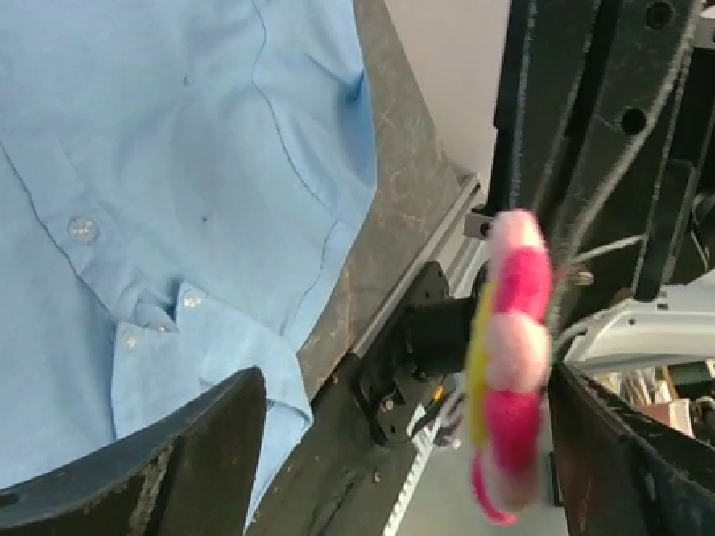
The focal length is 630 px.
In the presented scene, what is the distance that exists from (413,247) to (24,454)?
1.314 ft

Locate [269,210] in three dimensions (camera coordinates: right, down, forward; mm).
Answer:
(-58, -38, 433)

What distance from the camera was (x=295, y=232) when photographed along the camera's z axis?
0.449 m

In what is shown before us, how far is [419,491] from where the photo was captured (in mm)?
515

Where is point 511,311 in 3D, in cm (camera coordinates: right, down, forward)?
(2.9, 0.8, 11.8)

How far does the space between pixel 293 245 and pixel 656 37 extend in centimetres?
29.7

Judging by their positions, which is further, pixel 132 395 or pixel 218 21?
pixel 218 21

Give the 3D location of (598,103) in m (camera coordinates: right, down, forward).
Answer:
(0.073, -0.050, 0.186)

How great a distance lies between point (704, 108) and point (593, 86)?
4.7 centimetres

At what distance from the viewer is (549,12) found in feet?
0.645

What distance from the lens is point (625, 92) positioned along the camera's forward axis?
0.601ft

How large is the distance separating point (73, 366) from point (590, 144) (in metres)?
0.236

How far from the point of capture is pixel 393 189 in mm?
598

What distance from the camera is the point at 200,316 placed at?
0.354 m

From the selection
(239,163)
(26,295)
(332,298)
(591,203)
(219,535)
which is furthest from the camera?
(332,298)

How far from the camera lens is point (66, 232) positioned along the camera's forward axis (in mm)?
304

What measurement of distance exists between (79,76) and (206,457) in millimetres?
282

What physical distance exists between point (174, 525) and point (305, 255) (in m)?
0.366

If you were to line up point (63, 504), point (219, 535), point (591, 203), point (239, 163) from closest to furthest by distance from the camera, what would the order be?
point (63, 504) → point (219, 535) → point (591, 203) → point (239, 163)

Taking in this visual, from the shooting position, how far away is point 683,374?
4.308ft

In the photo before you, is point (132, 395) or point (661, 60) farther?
point (132, 395)

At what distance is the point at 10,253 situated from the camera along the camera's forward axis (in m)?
0.280

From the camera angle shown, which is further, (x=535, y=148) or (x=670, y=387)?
(x=670, y=387)
